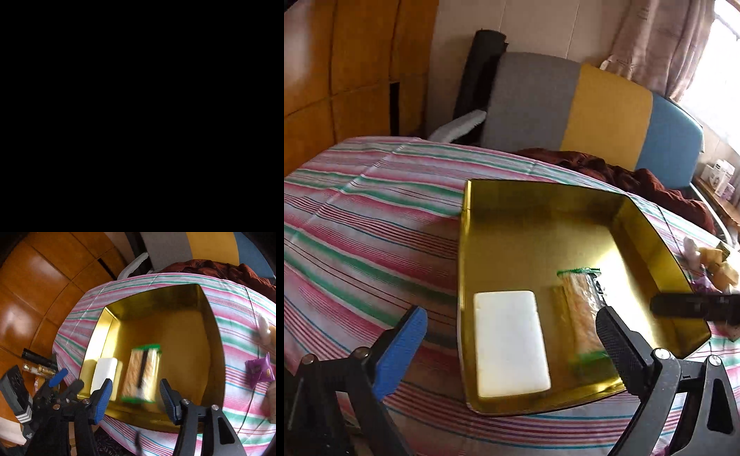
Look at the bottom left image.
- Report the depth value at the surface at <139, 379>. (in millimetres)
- 194 millimetres.
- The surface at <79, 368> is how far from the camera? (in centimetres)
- 32.2 centimetres.
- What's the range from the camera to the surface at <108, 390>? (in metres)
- 0.103 metres.
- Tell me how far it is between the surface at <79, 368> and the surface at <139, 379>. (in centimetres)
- 23.5 centimetres.
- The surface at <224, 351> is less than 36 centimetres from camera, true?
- Yes.
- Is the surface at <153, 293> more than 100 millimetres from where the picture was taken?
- Yes.
